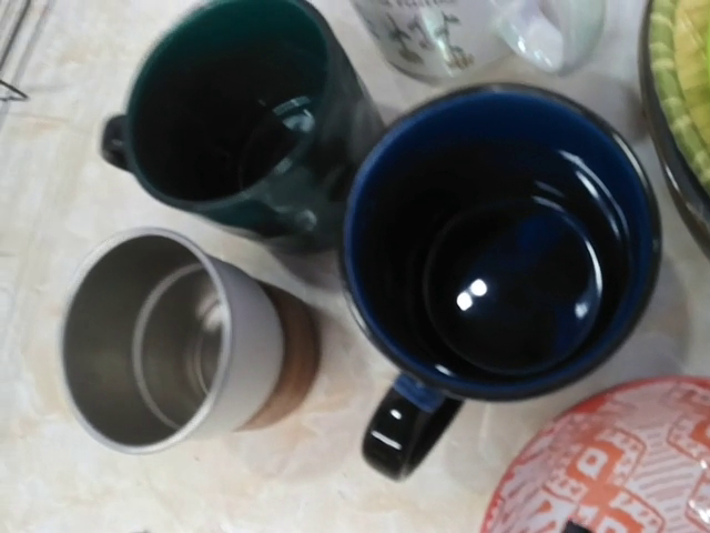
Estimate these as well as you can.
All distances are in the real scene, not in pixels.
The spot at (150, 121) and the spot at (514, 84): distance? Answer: about 0.140 m
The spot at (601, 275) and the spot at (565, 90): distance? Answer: about 0.086 m
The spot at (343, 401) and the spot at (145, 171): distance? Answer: about 0.125 m
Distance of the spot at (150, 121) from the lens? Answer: about 0.214 m
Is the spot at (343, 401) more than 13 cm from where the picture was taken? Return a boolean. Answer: true
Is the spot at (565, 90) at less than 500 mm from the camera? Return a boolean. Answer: true
